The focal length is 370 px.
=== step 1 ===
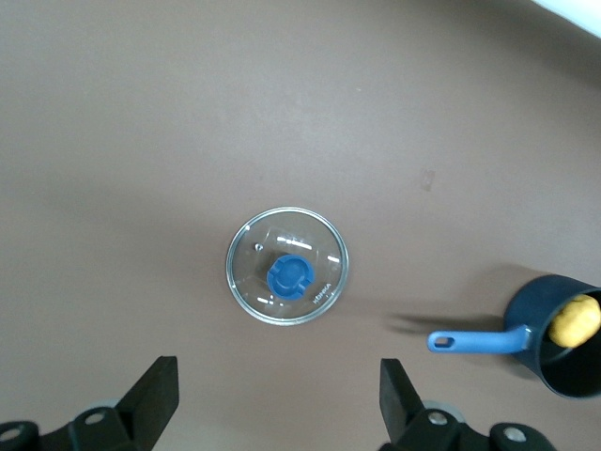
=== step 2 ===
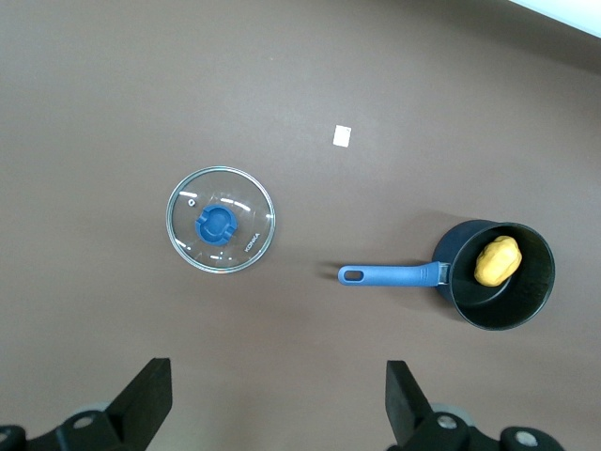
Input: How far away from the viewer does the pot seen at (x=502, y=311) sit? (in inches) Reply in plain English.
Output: Approximately 24 in.
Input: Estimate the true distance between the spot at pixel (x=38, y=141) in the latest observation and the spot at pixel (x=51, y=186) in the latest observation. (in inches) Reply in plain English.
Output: About 3 in apart.
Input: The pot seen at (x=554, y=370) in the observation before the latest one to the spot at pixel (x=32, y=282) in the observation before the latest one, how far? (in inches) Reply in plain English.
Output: They're about 31 in apart.
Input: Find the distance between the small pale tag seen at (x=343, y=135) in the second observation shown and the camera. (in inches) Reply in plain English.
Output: Estimated at 23 in.
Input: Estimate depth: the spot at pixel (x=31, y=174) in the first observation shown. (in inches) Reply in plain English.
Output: The depth is 18 in.
